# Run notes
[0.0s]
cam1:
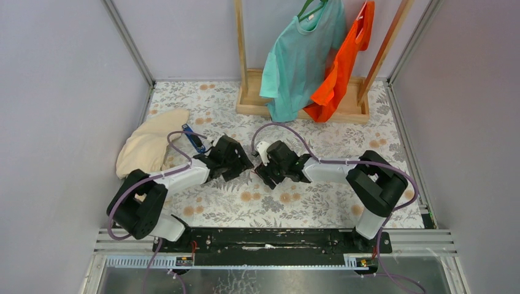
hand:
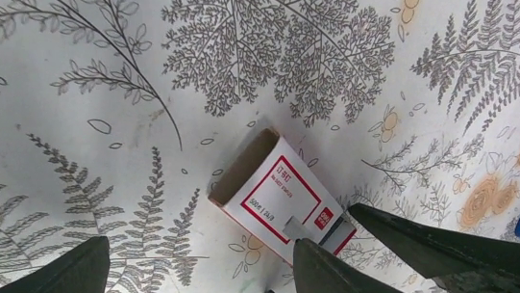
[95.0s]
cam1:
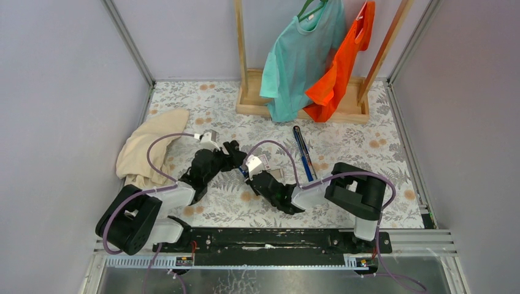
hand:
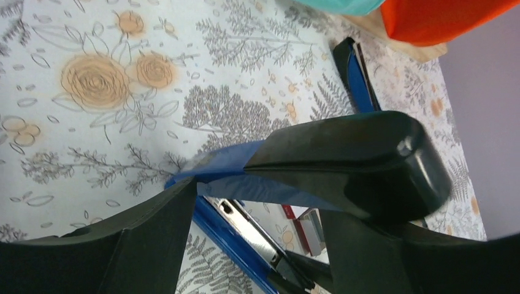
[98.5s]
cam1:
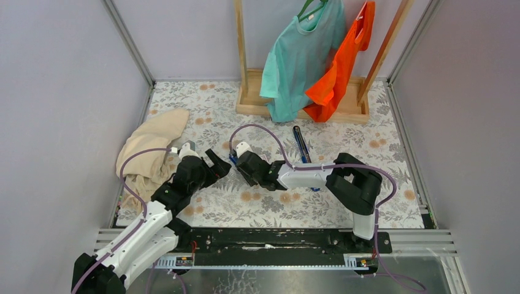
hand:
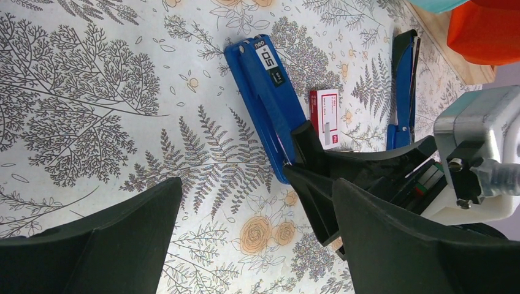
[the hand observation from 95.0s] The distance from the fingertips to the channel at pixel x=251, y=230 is 6.7 centimetres.
